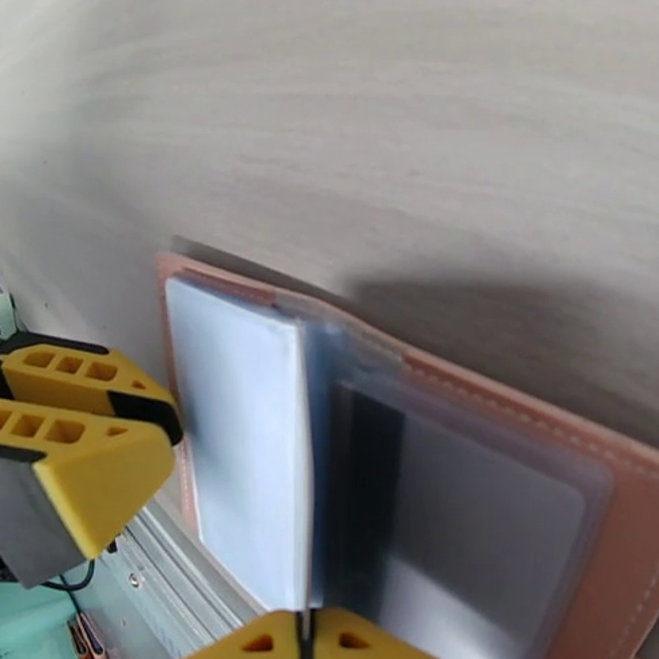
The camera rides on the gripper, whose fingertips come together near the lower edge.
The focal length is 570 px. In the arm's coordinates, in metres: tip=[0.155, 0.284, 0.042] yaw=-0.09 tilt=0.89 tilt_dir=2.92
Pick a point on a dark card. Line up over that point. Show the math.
Dark card: at (452, 520)
Going straight down, the gripper lands at: (418, 578)
Offset right in the image ≈ 0.005 m
Offset up in the image ≈ 0.018 m
Image right, in the arm's axes = (cos(yaw), sin(yaw)) = (cos(-0.09), sin(-0.09)) = (0.996, -0.090)
Image up, in the arm's axes = (-sin(yaw), cos(yaw)) = (0.090, 0.996)
Move = offset right · image right + offset up · image up = 0.005 · (0.996, -0.090) + 0.018 · (0.090, 0.996) = (0.007, 0.017) m
New position = tip + move = (0.155, 0.284) + (0.007, 0.017) = (0.162, 0.301) m
Distance to move = √(0.007² + 0.017²) = 0.018 m
Already lined up (within 0.02 m)? 0.018 < 0.02, so yes
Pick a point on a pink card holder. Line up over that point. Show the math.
Pink card holder: at (652, 520)
Going straight down, the gripper lands at: (418, 578)
Offset right in the image ≈ 0.039 m
Offset up in the image ≈ 0.034 m
Image right, in the arm's axes = (cos(yaw), sin(yaw)) = (cos(-0.09), sin(-0.09)) = (0.996, -0.090)
Image up, in the arm's axes = (-sin(yaw), cos(yaw)) = (0.090, 0.996)
Move = offset right · image right + offset up · image up = 0.039 · (0.996, -0.090) + 0.034 · (0.090, 0.996) = (0.042, 0.030) m
New position = tip + move = (0.155, 0.284) + (0.042, 0.030) = (0.197, 0.314) m
Distance to move = √(0.042² + 0.030²) = 0.052 m
Already lined up (within 0.02 m)? 0.052 ≥ 0.02, so no
